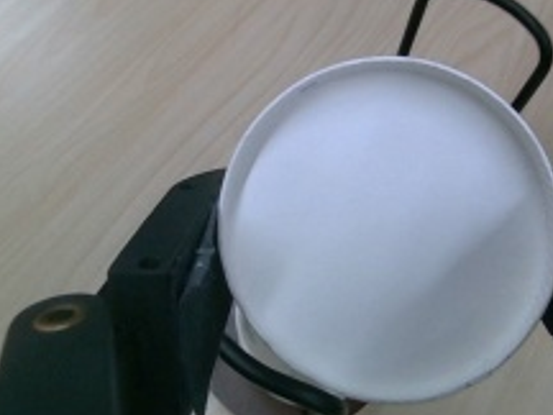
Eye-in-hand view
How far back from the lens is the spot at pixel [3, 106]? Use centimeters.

36.2

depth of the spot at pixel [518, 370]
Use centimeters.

29.3

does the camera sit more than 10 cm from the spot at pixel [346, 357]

No

